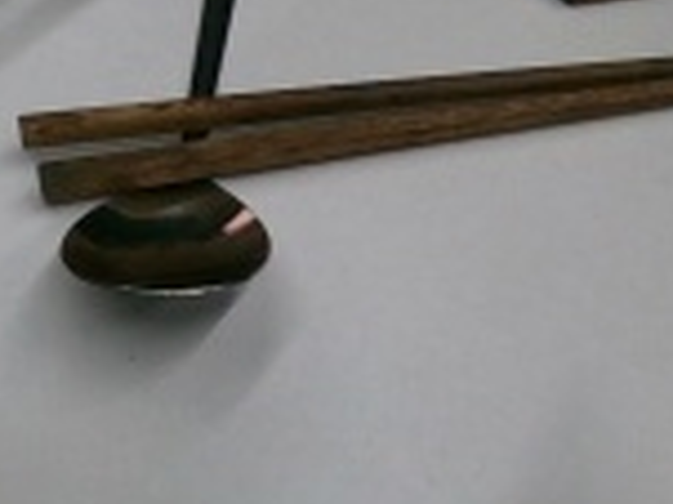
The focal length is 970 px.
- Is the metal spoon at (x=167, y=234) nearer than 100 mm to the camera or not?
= No.
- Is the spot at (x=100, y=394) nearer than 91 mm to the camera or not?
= No.
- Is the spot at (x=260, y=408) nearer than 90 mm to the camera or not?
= No.
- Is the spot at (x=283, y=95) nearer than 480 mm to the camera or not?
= Yes.
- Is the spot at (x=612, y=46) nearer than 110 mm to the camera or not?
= No.
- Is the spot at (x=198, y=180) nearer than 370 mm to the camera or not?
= Yes.
